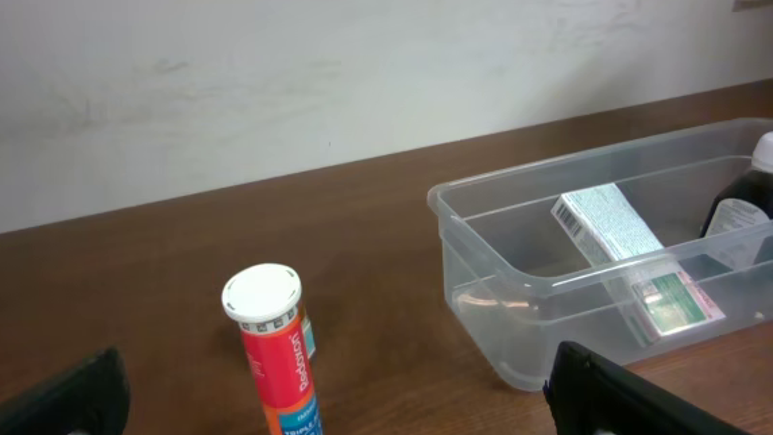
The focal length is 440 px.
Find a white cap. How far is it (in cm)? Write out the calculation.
Position in the image: (262, 292)
Edges: (225, 305), (299, 280)
Size in pixels = √((299 − 225)² + (305 − 280)²) = 78 px
Real size ≈ 3.2 cm
Distance = focal length × real size / size in pixels = 440 × 3.2 / 78 = 18.1 cm
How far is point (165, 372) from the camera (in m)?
0.336
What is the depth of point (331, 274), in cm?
41.8
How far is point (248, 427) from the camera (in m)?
0.286
